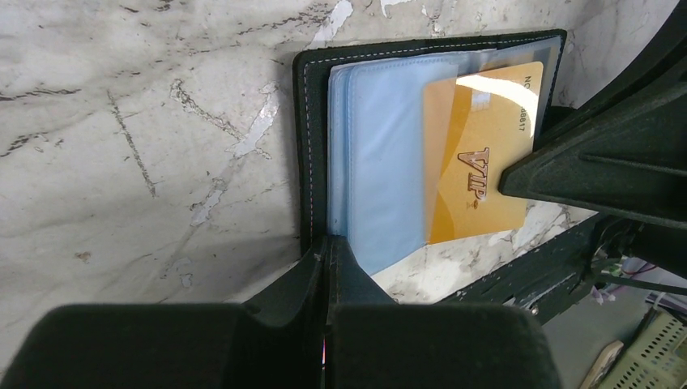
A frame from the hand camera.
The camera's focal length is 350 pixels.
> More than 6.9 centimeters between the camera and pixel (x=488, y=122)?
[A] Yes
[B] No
A
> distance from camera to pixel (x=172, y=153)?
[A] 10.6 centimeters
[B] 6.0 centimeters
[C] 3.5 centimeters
A
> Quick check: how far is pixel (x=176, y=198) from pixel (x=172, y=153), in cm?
1.5 centimeters
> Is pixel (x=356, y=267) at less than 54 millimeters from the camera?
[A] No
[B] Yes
A
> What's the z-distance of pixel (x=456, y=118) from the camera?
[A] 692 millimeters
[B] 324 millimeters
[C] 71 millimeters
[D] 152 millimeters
D
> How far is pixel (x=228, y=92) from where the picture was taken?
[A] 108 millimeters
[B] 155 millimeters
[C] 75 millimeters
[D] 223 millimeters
A
